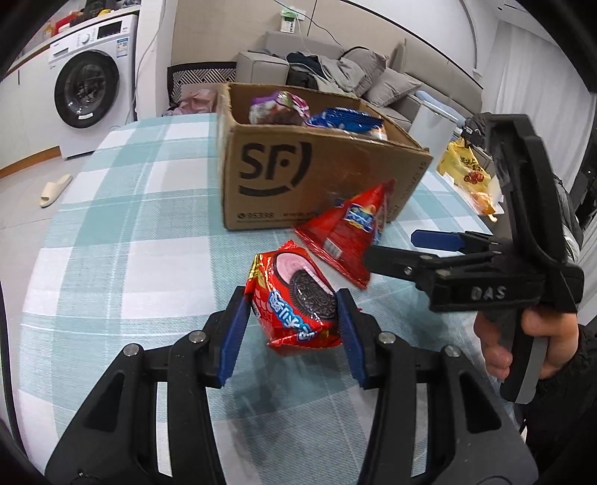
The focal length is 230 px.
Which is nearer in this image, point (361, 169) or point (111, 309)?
point (111, 309)

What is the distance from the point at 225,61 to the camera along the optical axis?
4.876ft

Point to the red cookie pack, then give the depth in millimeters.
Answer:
(295, 302), 105 millimeters

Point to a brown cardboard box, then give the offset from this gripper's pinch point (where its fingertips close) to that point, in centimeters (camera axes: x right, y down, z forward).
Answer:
(299, 179), offset (0.6, -8.7, 8.4)

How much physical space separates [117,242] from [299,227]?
0.21 m

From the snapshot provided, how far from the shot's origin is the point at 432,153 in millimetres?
744

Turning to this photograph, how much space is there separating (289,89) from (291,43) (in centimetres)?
181.5

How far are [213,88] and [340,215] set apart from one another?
2011mm

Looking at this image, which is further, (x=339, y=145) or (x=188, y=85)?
(x=188, y=85)

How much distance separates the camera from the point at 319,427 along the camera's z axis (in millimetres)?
130

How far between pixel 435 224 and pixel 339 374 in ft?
1.05

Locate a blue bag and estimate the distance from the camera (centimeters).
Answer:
(345,121), 24.1 centimeters

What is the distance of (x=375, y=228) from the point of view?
221 millimetres

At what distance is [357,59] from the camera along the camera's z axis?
57.28 inches

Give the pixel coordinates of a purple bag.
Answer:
(278, 108)

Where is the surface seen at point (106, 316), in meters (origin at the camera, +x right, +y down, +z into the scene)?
(-0.171, 0.075, 0.148)

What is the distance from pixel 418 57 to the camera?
63.19 inches

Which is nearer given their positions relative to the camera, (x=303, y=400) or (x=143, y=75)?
(x=303, y=400)

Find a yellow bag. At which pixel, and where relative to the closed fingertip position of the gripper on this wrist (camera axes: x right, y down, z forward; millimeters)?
[465, 172], offset (763, -310, 648)

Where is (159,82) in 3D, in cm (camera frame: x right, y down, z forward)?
(-91.1, -104.0, 111.9)

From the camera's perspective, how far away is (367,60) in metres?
1.42

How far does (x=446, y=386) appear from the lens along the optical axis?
0.05 m
